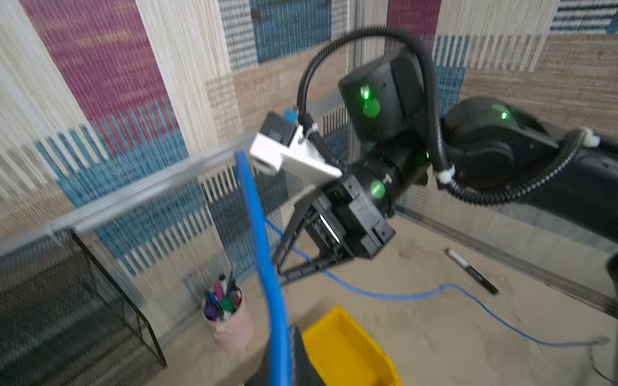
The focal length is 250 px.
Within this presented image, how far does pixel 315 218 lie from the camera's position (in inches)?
8.92

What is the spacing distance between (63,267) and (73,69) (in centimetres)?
28.5

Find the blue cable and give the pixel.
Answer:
[268, 276]

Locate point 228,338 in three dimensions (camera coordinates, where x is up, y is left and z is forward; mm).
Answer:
(-305, 182, 547)

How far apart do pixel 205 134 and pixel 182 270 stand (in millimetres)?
326

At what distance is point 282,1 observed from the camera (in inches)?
21.76

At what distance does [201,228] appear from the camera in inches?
24.24

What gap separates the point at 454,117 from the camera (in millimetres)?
256

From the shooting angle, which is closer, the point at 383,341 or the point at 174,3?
the point at 174,3

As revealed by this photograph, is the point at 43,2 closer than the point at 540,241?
Yes

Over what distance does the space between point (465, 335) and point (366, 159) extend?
544mm

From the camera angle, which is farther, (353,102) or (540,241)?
(540,241)

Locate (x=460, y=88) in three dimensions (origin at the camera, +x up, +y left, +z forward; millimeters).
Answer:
(237, -364, 649)

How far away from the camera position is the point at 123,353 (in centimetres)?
52.1

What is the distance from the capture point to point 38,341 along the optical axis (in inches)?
16.54

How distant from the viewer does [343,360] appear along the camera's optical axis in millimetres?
553

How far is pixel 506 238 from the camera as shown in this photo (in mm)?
748

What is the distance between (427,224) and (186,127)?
0.791 meters
